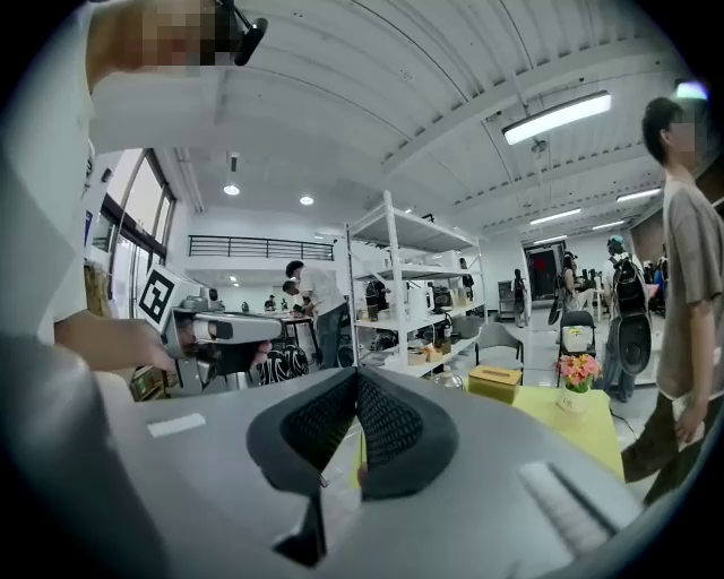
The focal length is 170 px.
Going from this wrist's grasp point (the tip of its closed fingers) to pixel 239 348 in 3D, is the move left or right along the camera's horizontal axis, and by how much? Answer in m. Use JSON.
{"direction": "left", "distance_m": 0.155}

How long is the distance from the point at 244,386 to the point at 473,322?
114.69 inches

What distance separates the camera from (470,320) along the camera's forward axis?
1865mm

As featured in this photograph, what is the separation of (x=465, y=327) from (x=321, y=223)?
747.1 centimetres

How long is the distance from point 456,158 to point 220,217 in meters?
7.82

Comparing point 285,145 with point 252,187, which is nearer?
point 285,145

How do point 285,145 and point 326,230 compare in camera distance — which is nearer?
point 285,145

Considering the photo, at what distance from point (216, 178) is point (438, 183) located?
6157mm

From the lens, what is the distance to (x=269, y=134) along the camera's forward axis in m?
1.24

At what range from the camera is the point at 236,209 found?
19.236 ft

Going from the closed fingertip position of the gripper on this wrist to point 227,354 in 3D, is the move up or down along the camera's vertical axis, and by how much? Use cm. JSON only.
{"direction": "down", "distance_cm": 4.6}

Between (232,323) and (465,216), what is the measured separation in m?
4.71

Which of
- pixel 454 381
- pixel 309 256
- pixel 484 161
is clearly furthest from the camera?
pixel 309 256

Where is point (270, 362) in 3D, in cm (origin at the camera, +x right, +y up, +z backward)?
(-92.1, -85.1, -162.7)

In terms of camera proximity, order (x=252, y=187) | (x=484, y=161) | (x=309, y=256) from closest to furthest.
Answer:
(x=484, y=161) < (x=252, y=187) < (x=309, y=256)

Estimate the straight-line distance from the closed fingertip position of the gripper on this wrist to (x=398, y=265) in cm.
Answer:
109.3

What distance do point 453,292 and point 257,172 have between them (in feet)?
18.98

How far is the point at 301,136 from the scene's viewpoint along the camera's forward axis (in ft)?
4.56

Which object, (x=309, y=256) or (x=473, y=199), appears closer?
(x=473, y=199)

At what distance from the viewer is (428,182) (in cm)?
238.9

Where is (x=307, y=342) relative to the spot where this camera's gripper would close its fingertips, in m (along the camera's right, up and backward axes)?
(-1.014, -1.154, -3.219)

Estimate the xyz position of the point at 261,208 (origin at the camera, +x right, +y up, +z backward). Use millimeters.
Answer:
(-3865, 3030, -6131)

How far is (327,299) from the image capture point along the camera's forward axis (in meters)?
1.95

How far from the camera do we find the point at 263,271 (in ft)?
21.36

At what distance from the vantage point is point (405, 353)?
1.09m

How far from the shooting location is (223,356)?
193 millimetres

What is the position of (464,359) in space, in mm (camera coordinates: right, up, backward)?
(1502, -1065, -2057)
